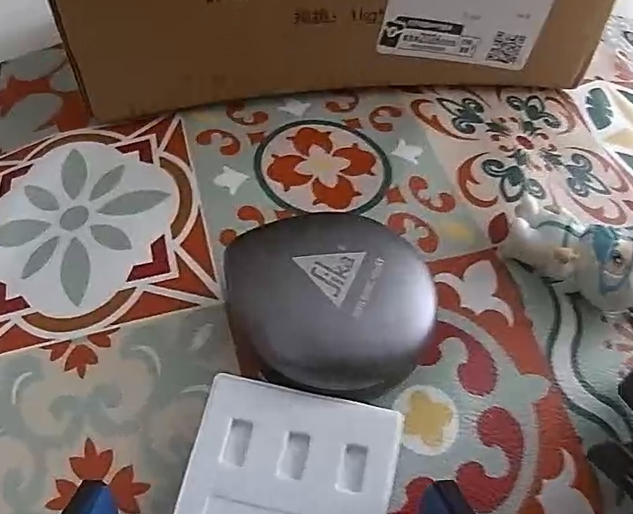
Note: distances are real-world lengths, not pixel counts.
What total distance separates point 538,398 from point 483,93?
0.152m

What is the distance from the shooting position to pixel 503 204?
0.190 meters

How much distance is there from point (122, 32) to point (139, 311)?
10.3cm

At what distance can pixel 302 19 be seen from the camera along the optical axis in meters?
0.185

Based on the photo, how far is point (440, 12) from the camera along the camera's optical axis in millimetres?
192

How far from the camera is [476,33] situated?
8.02 inches

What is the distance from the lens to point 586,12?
0.656 ft

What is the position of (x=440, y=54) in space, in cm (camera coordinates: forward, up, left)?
(21.1, 8.9, -5.4)

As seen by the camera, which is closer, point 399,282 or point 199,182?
point 399,282

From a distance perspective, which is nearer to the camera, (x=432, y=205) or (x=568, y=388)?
(x=568, y=388)

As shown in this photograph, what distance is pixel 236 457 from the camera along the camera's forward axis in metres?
0.115

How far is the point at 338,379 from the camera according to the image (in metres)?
0.123

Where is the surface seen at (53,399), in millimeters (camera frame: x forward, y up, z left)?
(136, -40, 77)

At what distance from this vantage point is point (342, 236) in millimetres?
142

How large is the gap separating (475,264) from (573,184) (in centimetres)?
7.3

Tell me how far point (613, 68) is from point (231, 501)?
322 millimetres

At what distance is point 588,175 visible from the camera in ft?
0.688

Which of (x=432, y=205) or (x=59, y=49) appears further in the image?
(x=59, y=49)

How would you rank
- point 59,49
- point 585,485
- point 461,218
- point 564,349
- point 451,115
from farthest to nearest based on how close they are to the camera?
point 59,49
point 451,115
point 461,218
point 564,349
point 585,485

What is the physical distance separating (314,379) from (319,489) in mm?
26

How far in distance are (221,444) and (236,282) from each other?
42mm

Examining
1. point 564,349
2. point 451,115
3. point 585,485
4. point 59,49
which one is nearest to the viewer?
point 585,485

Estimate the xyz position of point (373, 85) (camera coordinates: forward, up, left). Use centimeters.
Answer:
(22.0, 7.5, -2.5)
